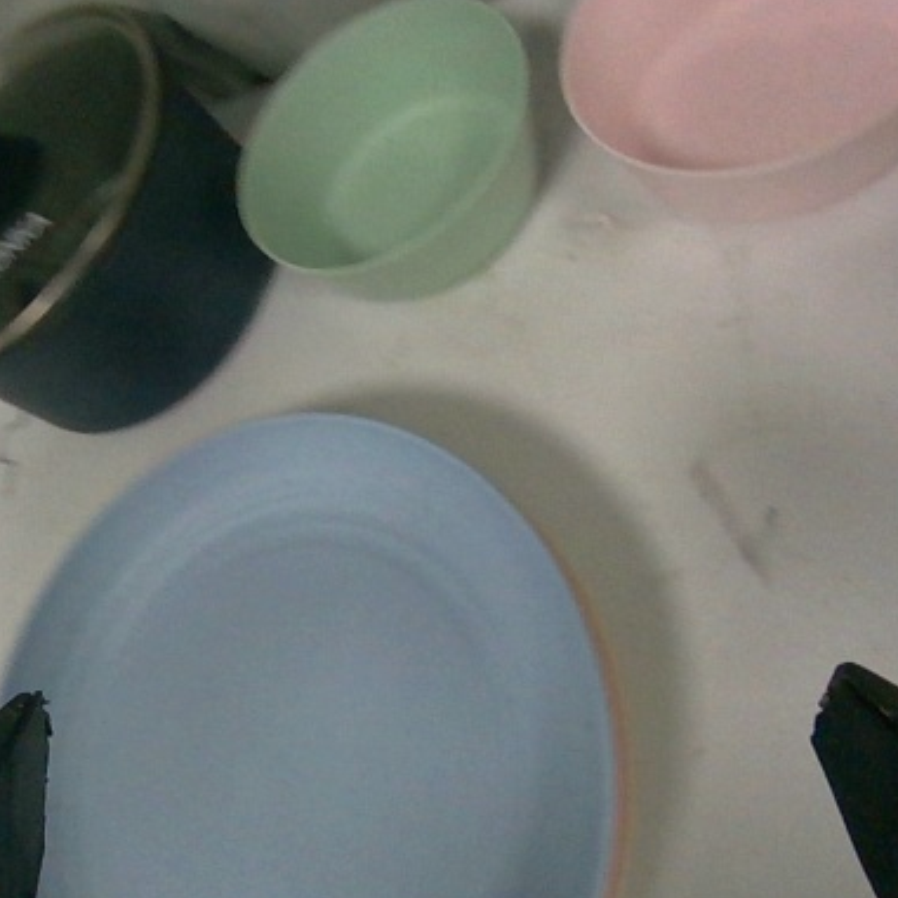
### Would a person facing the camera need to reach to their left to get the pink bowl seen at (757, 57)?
yes

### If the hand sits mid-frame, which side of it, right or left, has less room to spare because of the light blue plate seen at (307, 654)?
left

